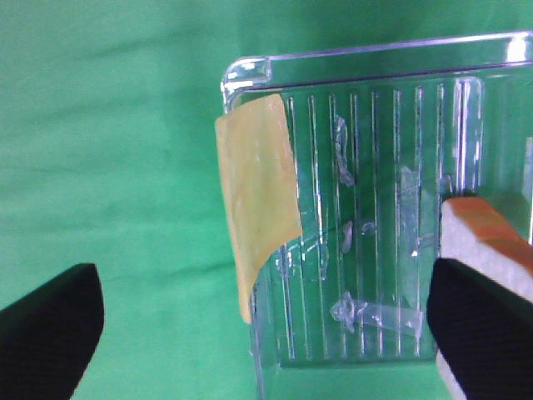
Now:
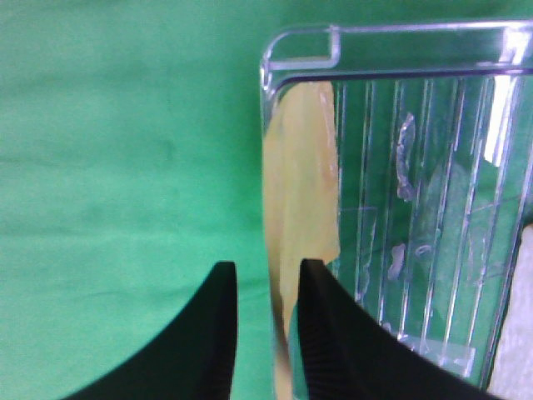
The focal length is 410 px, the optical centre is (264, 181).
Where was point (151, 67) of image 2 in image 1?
[152, 95]
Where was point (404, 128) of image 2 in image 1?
[338, 129]
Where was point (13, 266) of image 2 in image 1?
[48, 258]
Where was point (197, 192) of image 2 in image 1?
[189, 188]
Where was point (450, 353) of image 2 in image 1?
[403, 317]
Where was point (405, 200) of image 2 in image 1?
[347, 185]
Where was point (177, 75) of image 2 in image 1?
[171, 100]
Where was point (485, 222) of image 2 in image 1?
[412, 201]
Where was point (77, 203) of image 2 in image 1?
[98, 203]
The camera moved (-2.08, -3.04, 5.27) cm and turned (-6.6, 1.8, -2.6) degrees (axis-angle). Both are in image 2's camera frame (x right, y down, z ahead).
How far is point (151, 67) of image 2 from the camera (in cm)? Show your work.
In image 1: (152, 95)
Lens distortion: small
With the camera's turn undone = (152, 95) rotated by (6.6, -1.8, 2.6) degrees = (139, 38)
Disparity in y = 38 - 67 = -29 px
Pixels from centre = 38 - 181 = -143 px
Depth = (focal length * move down - pixels from centre * move ahead) / disparity = (410 * (-3.04) - (-143) * 5.27) / (-29) = (-1246.4 - (-753.61)) / (-29) = -492.79 / (-29) = 17.0 cm
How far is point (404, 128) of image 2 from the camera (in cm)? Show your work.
In image 1: (338, 129)
Lens distortion: small
With the camera's turn undone = (338, 129) rotated by (6.6, -1.8, 2.6) degrees = (330, 84)
Disparity in x = 330 - 404 = -74 px
Pixels from centre = 330 - 264 = 66 px
Depth = (focal length * move right - pixels from centre * move ahead) / disparity = (410 * (-2.08) - 66 * 5.27) / (-74) = (-852.8 - 347.82) / (-74) = -1200.62 / (-74) = 16.2 cm
